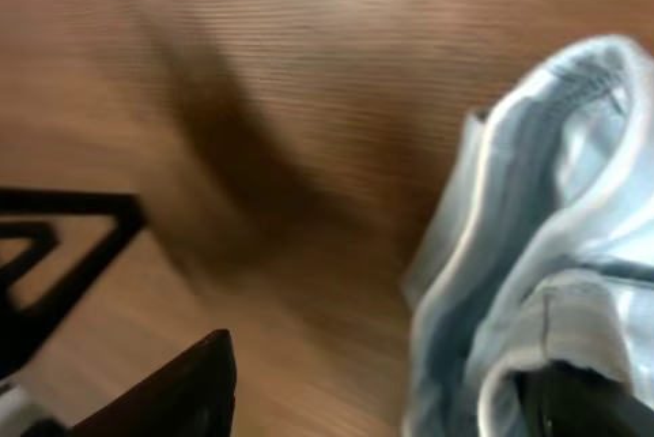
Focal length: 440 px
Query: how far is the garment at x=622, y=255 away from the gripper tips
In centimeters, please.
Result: 7 cm
